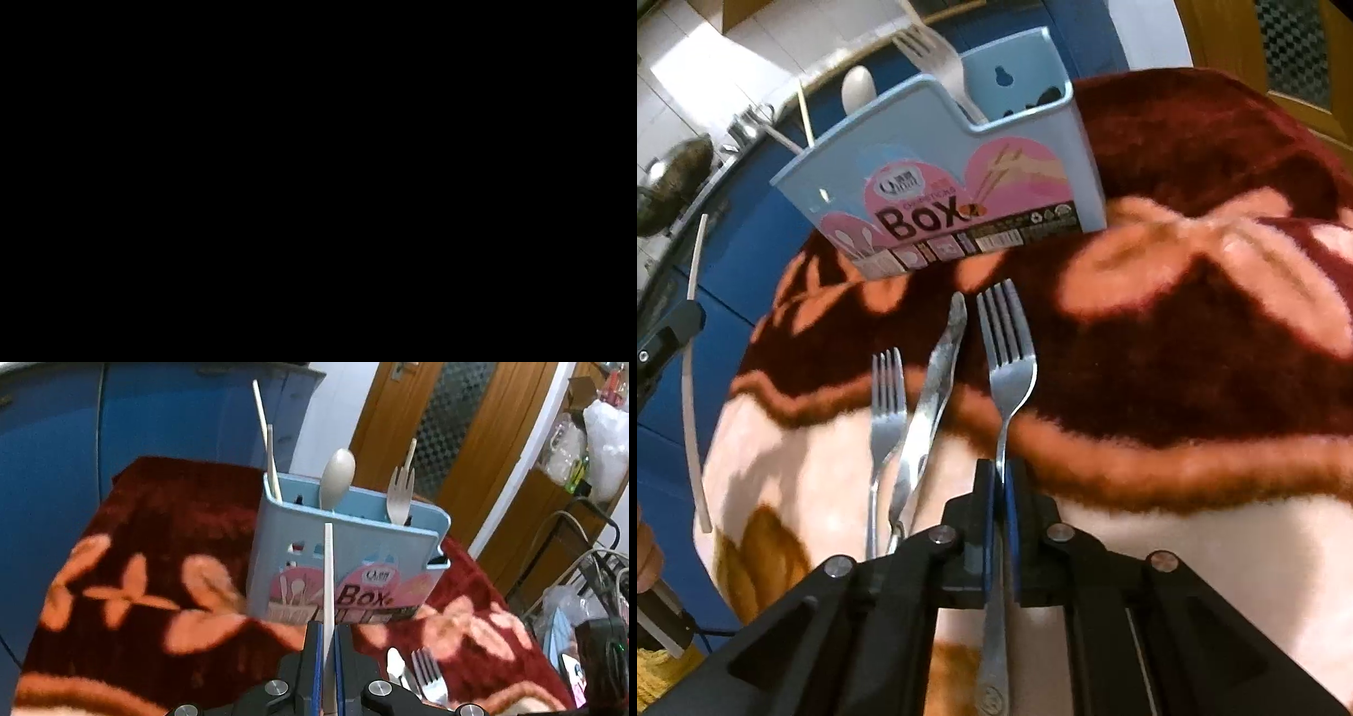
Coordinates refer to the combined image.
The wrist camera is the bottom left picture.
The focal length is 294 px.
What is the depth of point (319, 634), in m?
0.110
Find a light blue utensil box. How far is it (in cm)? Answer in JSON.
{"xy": [342, 571], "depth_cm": 23.2}
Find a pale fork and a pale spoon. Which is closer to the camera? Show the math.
Pale fork: at (399, 495), depth ≈ 27.3 cm
Pale spoon: at (338, 477), depth ≈ 24.6 cm
Comparison: 24.6 < 27.3
Closer: pale spoon
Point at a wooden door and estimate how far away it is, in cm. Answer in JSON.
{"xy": [461, 386], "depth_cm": 119.3}
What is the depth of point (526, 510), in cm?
111.1
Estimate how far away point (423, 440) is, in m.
1.393
